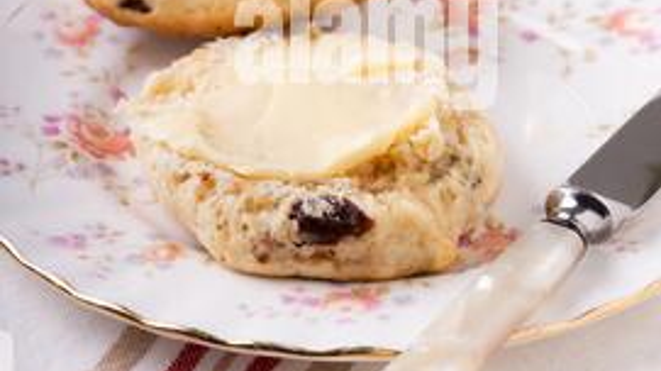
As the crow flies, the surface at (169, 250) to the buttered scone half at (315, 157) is 3.1 centimetres.
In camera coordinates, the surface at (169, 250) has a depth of 47.4 centimetres.
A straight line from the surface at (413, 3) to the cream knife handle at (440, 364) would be 13.9 centimetres long.
